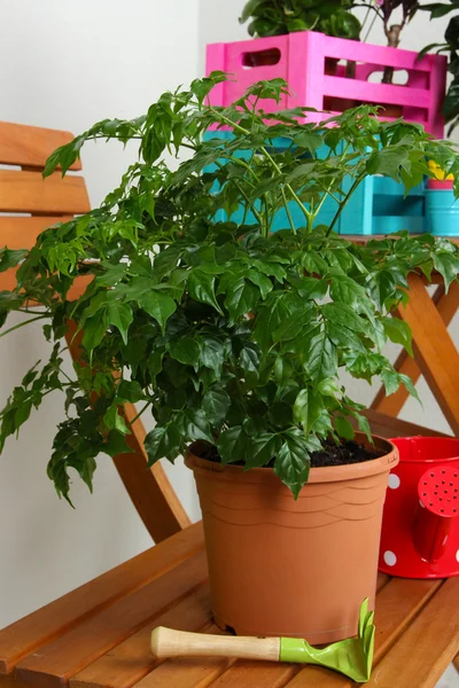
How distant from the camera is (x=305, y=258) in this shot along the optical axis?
27.4 inches

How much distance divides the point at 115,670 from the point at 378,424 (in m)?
0.80

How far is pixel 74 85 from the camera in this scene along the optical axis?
1.64 metres

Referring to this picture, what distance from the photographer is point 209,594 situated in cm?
96

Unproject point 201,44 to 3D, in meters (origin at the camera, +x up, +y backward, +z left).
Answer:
(0.70, -2.06, 0.07)

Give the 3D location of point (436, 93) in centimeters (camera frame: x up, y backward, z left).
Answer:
(43, -150, -35)

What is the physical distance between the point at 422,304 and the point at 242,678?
0.56 m

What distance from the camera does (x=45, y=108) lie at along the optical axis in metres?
1.57

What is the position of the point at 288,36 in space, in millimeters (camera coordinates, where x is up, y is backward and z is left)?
(462, -1325, -89)

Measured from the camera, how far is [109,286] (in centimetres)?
67

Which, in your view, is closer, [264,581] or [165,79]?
[264,581]

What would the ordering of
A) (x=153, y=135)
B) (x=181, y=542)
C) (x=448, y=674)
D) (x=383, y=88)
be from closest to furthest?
(x=153, y=135)
(x=181, y=542)
(x=383, y=88)
(x=448, y=674)

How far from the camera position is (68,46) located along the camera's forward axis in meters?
1.61

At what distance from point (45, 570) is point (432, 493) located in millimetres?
885

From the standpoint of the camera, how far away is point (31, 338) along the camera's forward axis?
5.14 ft

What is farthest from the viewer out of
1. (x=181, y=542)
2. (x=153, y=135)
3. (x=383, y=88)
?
(x=383, y=88)

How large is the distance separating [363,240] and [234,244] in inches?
14.6

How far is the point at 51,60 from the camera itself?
1.57 m

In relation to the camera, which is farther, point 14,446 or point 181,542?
point 14,446

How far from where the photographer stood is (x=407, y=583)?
1.02 metres

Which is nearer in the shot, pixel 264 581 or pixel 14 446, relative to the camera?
pixel 264 581

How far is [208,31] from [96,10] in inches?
17.2

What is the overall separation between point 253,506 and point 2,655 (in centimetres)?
28
